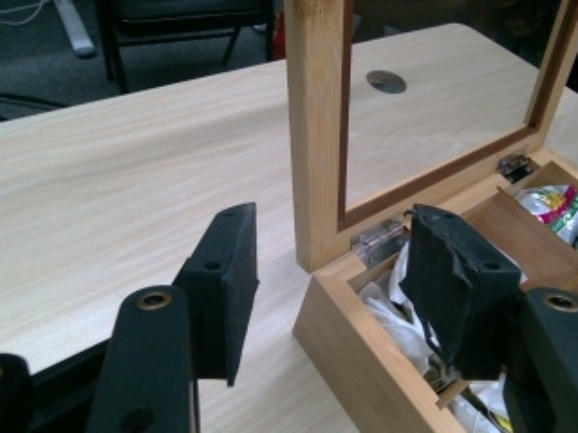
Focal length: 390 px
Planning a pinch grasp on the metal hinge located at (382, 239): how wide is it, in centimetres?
1.9 cm.
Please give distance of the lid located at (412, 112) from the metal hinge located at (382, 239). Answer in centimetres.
6.9 cm.
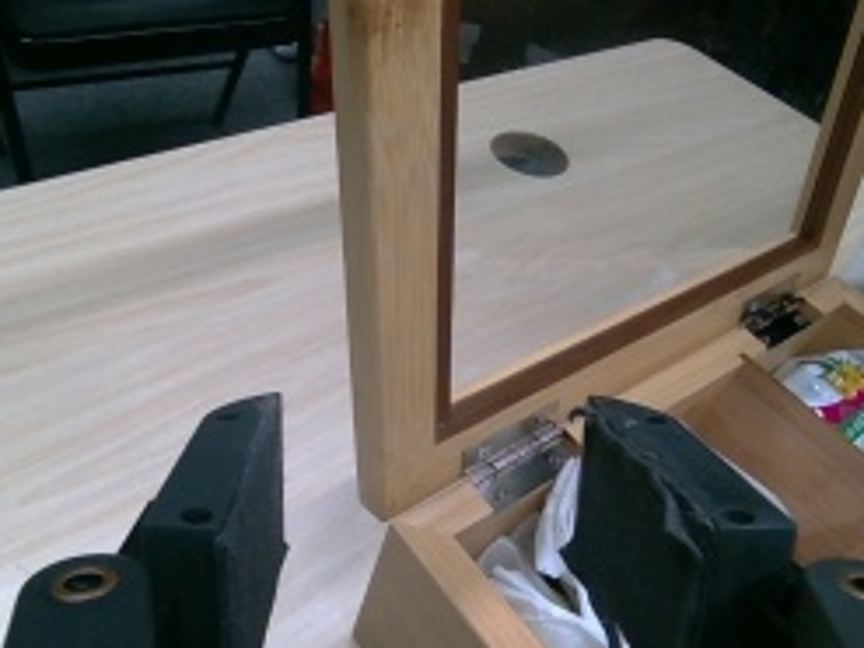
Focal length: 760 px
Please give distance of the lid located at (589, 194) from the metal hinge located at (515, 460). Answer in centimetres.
7.7 cm.
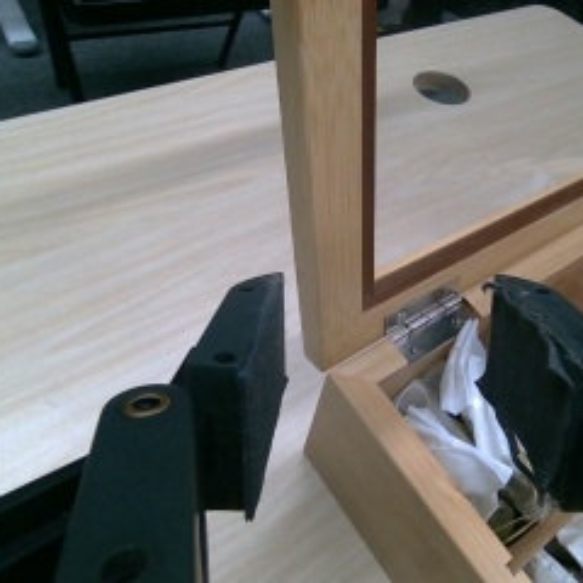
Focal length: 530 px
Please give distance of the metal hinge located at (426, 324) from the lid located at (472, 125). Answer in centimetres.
7.3 cm.
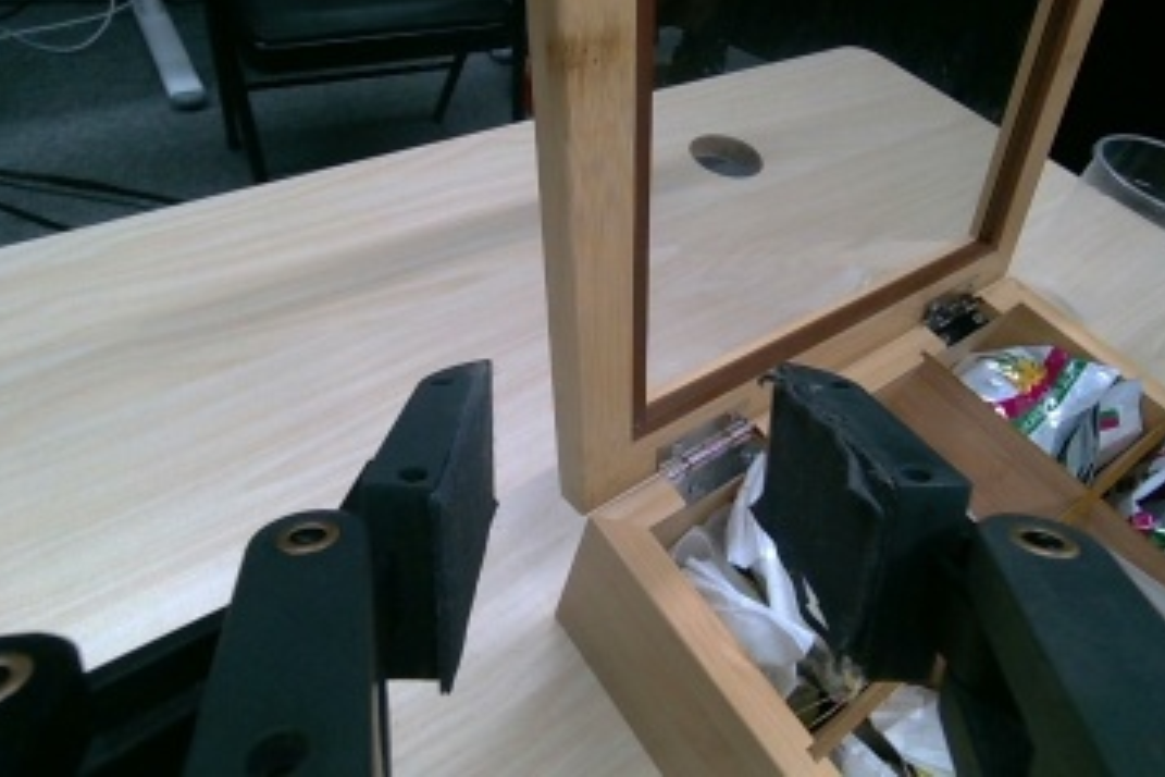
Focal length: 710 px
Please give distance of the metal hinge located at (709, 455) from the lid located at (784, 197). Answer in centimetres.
7.9 cm.
